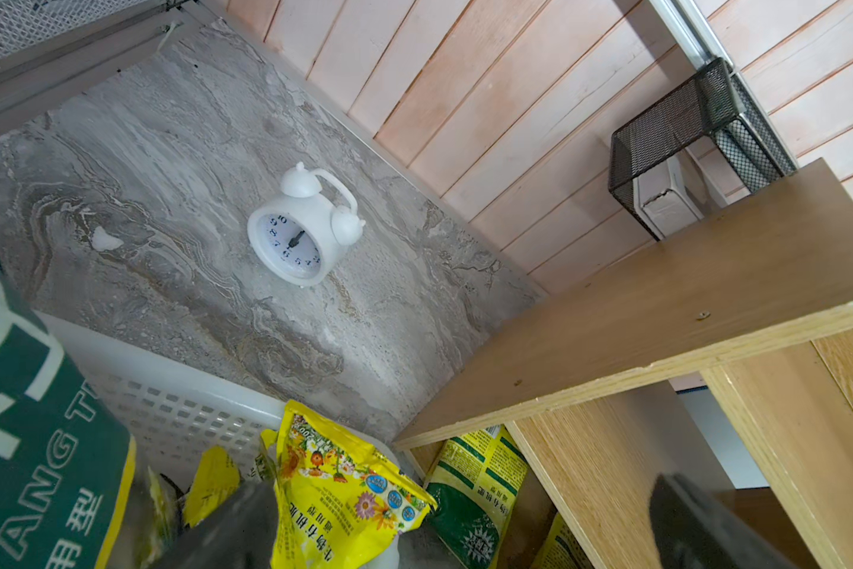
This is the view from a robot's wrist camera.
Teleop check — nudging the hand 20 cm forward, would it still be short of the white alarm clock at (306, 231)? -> yes
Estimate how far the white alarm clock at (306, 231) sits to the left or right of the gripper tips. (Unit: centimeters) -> 14.9 left
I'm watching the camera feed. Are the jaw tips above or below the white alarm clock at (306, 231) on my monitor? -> below
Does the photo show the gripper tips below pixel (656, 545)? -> no
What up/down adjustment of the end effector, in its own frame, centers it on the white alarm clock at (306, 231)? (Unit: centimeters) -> 5.5 down
